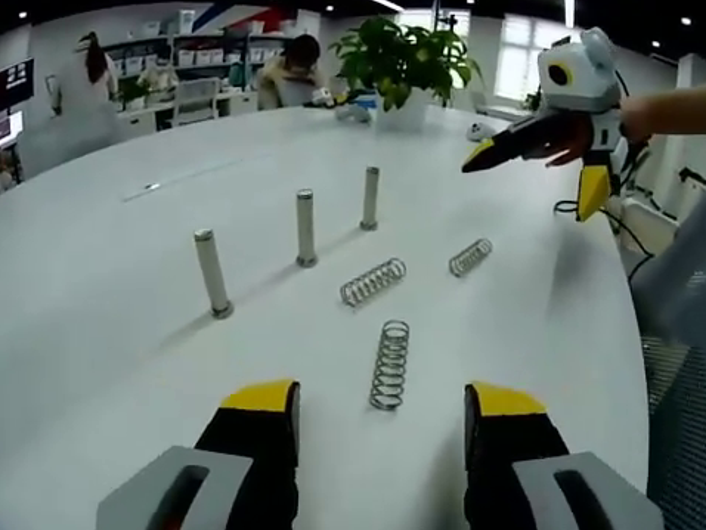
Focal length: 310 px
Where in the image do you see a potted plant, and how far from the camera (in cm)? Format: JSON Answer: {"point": [405, 58], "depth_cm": 62.9}
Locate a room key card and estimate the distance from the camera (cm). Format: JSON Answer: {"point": null, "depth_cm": null}
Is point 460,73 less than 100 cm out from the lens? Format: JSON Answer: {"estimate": true}
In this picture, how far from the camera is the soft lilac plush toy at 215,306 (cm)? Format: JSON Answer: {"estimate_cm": null}
